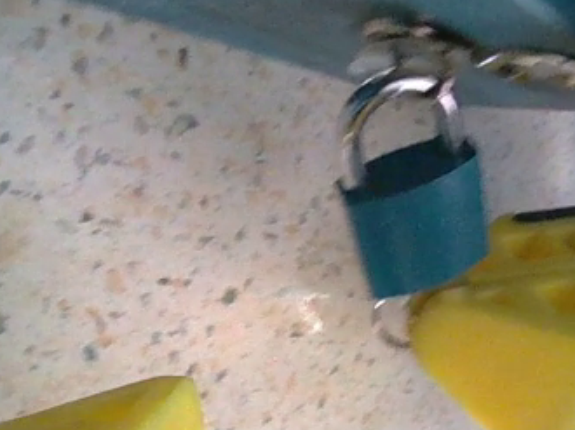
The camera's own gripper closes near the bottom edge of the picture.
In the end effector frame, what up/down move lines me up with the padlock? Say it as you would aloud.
up: two centimetres

